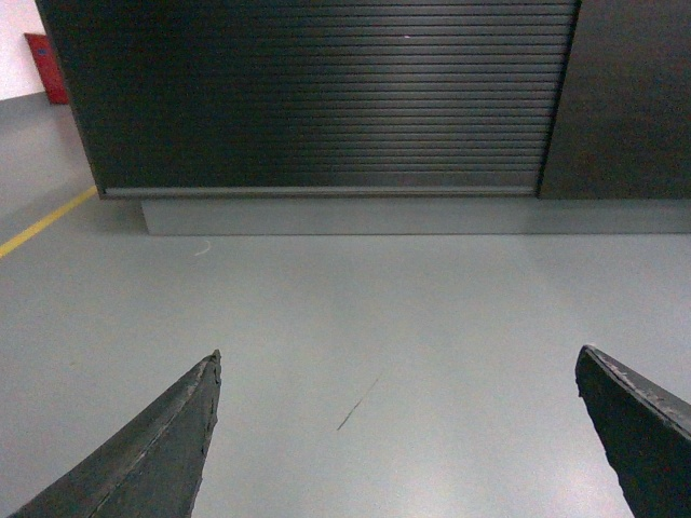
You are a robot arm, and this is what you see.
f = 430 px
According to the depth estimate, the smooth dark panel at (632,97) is 1.139 m from the camera.
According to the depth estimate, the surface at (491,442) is 0.773 m from the camera.
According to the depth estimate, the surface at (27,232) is 1.515 m from the camera.
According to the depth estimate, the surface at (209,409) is 0.093 m from the camera.
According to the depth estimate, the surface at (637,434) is 0.078 m from the camera.
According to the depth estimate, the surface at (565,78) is 1.123 m from the camera.
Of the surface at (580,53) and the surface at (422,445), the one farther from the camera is the surface at (580,53).
